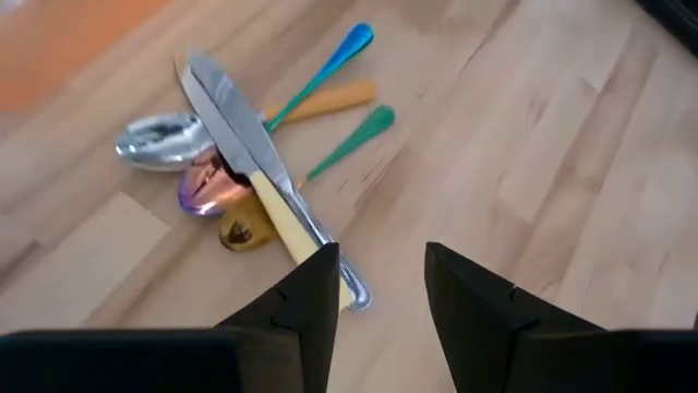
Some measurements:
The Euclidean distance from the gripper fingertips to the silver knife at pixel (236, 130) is 18 centimetres.
